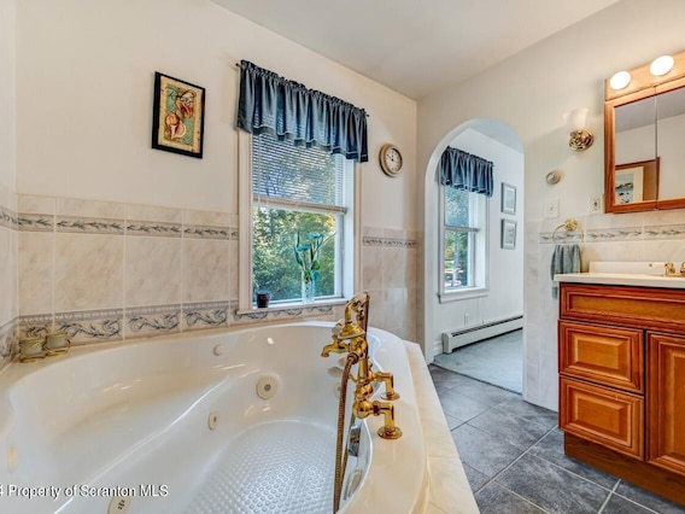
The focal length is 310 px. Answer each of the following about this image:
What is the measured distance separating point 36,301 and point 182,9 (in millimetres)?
1630

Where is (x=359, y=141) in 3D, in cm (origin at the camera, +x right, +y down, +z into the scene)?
(14, -88, 237)

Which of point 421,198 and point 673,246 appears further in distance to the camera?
point 421,198

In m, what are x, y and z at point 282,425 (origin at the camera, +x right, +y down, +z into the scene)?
(-0.30, 0.85, 1.57)

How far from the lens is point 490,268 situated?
12.4 ft

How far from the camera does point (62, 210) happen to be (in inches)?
54.7

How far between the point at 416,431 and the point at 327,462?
2.38 ft

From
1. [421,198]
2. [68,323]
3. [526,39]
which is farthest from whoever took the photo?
[421,198]

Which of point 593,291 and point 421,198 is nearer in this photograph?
point 593,291

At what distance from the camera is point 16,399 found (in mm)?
960

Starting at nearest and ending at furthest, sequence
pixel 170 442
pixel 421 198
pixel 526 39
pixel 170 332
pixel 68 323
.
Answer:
pixel 170 442
pixel 68 323
pixel 170 332
pixel 526 39
pixel 421 198

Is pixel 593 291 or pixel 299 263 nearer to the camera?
pixel 593 291

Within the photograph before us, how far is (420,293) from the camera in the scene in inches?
112

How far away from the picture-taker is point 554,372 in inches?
77.3

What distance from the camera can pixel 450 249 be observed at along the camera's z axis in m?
3.56

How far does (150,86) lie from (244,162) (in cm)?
57

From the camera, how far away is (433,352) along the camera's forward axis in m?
2.96

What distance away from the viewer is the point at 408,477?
0.61 m

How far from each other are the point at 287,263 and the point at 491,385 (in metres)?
1.80

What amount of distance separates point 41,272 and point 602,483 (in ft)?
8.57

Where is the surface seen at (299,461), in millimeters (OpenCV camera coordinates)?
(-179, 862, 1310)

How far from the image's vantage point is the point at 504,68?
7.43 feet

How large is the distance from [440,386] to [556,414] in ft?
2.40
